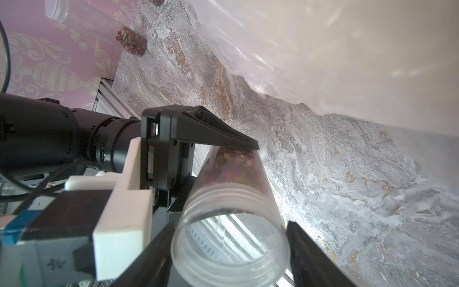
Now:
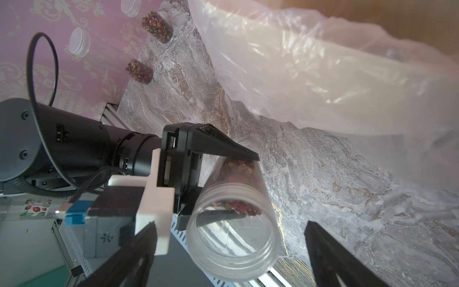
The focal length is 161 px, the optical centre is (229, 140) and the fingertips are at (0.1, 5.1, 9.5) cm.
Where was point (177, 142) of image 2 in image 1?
[159, 130]
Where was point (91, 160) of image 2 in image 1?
[54, 154]
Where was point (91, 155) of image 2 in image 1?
[52, 149]
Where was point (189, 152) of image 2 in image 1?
[175, 141]
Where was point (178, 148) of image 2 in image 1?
[160, 137]
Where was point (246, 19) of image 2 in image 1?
out of view
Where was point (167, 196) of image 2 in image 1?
[141, 204]
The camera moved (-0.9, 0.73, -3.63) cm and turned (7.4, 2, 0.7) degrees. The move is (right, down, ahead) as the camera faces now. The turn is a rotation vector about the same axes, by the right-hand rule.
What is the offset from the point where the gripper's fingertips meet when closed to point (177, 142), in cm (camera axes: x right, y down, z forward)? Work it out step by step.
In image 1: (159, 130)
Lens distortion: small
With the camera's turn undone = (159, 130) rotated by (-7.4, -2, -0.7) degrees = (152, 152)
Disparity in x = 152 - 177 = -25 px
Pixels from centre = 152 - 229 = -77 px
Depth = (focal length · move right - pixels from centre · move ahead) / disparity = (161 · (-0.9) - (-77) · (-3.63)) / (-25) = (-144.9 - 279.51) / (-25) = -424.41 / (-25) = 17.0 cm
Right of the camera = (x - centre x) · depth / focal length = (177 - 229) · 17.0 / 161 = -5.5 cm
Down from the camera = (y - centre y) · depth / focal length = (142 - 140) · 17.0 / 161 = 0.2 cm
Offset = (right, down, depth) - fingertips = (-5.5, 0.2, 17.0) - (0.1, 5.1, 9.5) = (-5.6, -4.9, 7.5) cm
Between the fingers? no
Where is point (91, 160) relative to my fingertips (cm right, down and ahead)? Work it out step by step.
In image 1: (54, 154)
Lens distortion: small
With the camera's turn undone = (54, 154) rotated by (-7.4, -2, -0.7) degrees = (38, 179)
Disparity in x = 38 - 91 = -53 px
Pixels from centre = 38 - 229 = -191 px
Depth = (focal length · move right - pixels from centre · move ahead) / disparity = (161 · (-0.9) - (-191) · (-3.63)) / (-53) = (-144.9 - 693.33) / (-53) = -838.23 / (-53) = 15.8 cm
Right of the camera ≈ -13.6 cm
Down from the camera ≈ 1.8 cm
Offset = (right, down, depth) - fingertips = (-13.6, 1.8, 15.8) - (0.1, 5.1, 9.5) = (-13.7, -3.3, 6.3) cm
Between the fingers? no
